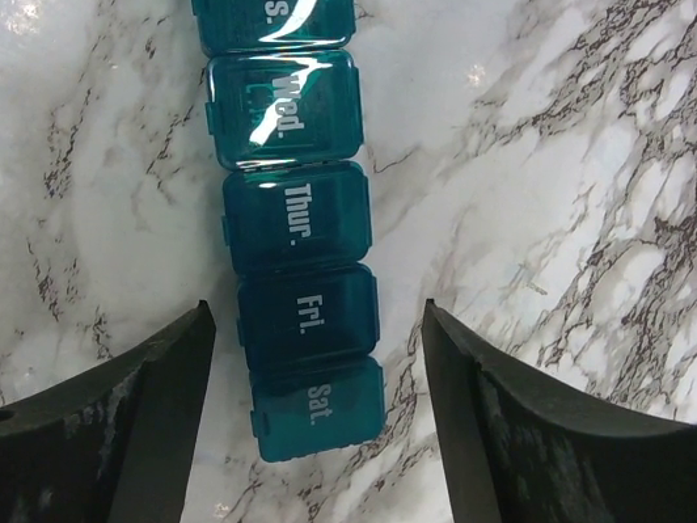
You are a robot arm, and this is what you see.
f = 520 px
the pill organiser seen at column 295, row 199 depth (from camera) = 0.137 meters.
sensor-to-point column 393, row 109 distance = 0.164 meters.
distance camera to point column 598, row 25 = 0.180 meters.
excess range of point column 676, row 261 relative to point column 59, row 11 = 0.084 meters.
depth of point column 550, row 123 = 0.183 meters.
